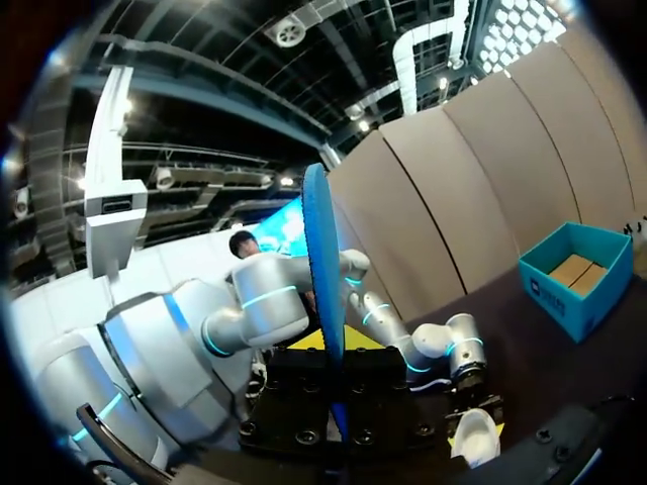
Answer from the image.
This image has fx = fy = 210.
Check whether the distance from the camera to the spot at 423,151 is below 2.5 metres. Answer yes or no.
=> Yes
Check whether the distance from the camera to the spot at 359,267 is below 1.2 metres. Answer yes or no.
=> Yes
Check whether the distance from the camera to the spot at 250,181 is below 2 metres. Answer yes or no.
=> No
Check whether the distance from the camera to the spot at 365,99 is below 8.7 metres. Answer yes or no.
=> Yes
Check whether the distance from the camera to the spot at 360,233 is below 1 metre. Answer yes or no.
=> No
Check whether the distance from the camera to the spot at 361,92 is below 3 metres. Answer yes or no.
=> No
